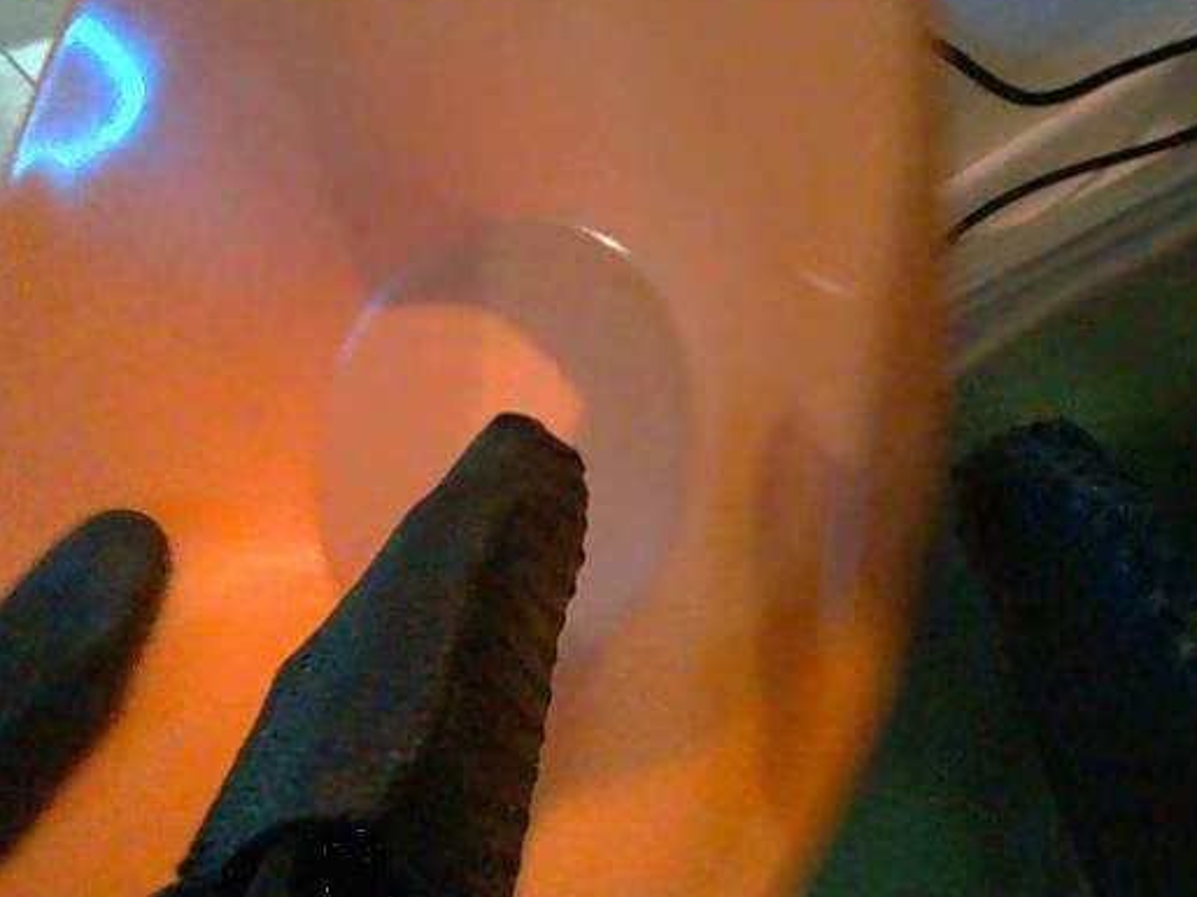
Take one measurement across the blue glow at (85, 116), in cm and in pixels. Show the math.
Actual span ≈ 3.1 cm
Edge pixels: (64, 170), (118, 36)
Apparent span = √((118 - 64)² + (170 - 36)²) = 144 px
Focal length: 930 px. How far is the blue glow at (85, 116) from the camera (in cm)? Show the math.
Depth = focal length · actual span / apparent span = 930 · 3.1 / 144 = 20.0 cm
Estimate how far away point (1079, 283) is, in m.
0.366
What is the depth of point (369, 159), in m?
0.202
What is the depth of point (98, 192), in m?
0.200
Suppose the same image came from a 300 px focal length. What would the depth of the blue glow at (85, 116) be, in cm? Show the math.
Depth = focal length · actual span / apparent span = 300 · 3.1 / 144 = 6.5 cm
